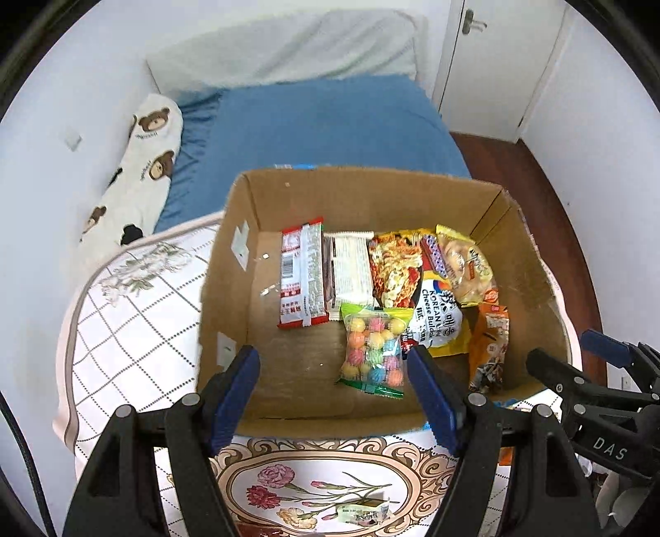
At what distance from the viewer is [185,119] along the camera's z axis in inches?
38.30

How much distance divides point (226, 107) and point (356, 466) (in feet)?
4.680

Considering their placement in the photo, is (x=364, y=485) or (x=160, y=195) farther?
(x=160, y=195)

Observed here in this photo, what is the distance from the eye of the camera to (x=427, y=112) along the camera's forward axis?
3.038ft

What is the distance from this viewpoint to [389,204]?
0.985ft

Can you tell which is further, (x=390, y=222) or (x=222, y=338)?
(x=390, y=222)

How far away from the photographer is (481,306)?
0.250m

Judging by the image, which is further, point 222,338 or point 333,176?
point 333,176

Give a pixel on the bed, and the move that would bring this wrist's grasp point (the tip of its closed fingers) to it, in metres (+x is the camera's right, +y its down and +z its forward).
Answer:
(321, 124), offset (-0.042, -0.673, 0.765)

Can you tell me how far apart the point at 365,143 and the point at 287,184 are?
73.3 centimetres

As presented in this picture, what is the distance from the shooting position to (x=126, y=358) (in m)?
0.241

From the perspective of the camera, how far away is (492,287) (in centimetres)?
27.5

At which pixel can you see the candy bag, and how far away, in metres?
(373, 351), 0.239 metres

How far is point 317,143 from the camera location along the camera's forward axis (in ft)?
2.807

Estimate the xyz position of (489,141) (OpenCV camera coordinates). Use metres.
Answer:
(1.257, -1.113, 1.513)

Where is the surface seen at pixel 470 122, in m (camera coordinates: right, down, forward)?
(1.052, -1.204, 1.440)

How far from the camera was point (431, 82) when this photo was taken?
114.9 centimetres

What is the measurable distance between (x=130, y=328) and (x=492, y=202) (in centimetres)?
52.3

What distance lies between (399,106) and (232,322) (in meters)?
1.174
